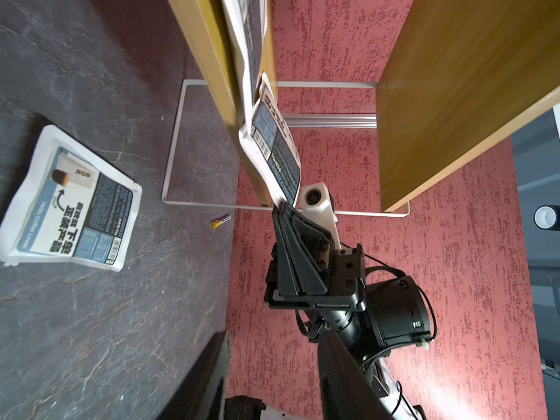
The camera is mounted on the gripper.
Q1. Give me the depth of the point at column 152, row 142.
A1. ~0.322 m

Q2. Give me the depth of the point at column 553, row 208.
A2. ~1.752 m

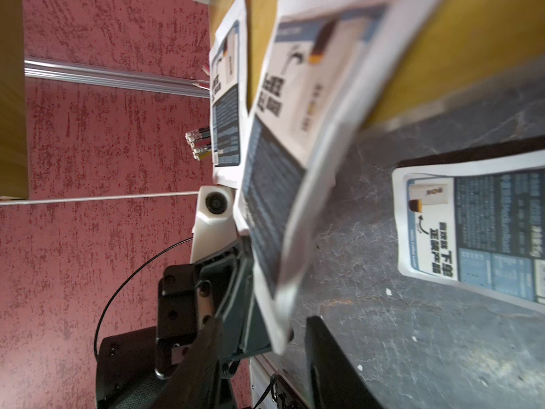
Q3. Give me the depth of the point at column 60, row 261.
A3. ~0.537 m

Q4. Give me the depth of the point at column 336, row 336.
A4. ~0.344 m

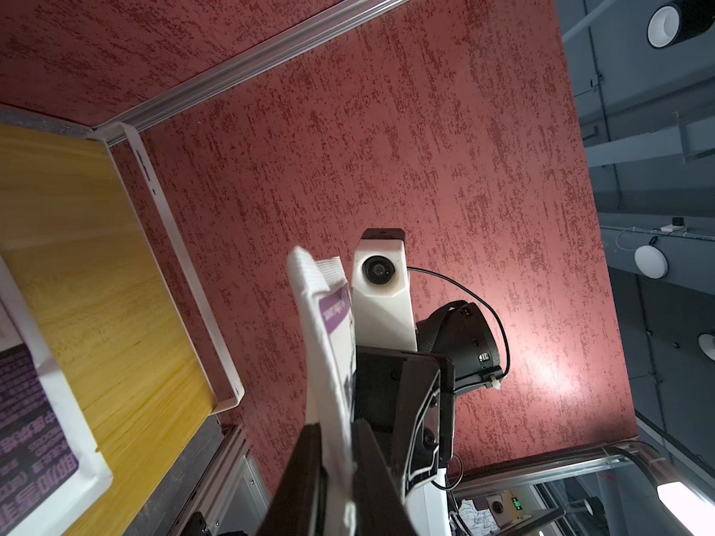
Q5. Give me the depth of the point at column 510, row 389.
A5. ~0.741 m

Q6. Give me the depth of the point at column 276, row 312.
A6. ~0.719 m

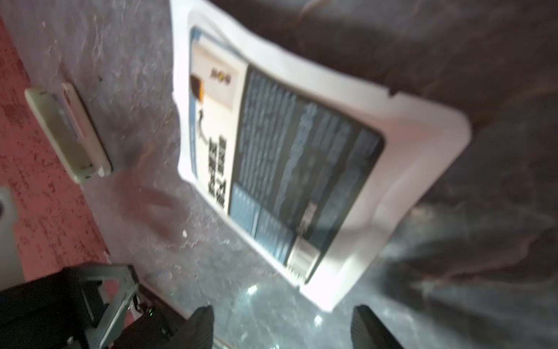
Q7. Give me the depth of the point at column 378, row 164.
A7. ~0.074 m

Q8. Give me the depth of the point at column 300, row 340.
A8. ~0.152 m

